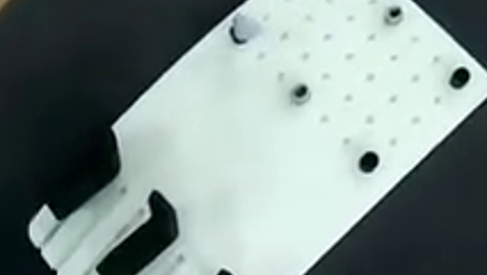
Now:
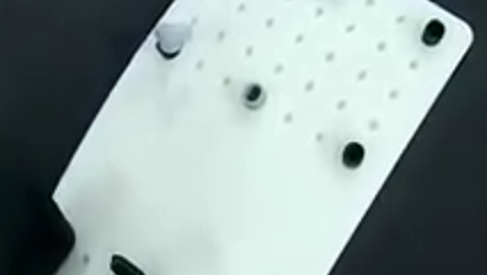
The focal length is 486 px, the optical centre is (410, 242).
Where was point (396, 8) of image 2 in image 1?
[435, 49]
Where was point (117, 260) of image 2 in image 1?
[155, 195]
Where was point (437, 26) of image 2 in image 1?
[464, 73]
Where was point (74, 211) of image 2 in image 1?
[125, 147]
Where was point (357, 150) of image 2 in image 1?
[373, 159]
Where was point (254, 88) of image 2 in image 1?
[302, 87]
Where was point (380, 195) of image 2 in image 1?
[383, 201]
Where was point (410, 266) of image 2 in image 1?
[392, 266]
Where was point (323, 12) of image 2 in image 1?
[374, 38]
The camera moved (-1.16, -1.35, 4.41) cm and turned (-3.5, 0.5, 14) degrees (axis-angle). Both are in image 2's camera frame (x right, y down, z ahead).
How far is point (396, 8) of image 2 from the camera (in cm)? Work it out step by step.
In image 1: (435, 49)
Lens distortion: too large to triangulate
Depth ≈ 24.5 cm
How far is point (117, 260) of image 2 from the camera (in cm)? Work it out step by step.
In image 1: (155, 195)
Lens distortion: too large to triangulate
Depth ≈ 18.9 cm
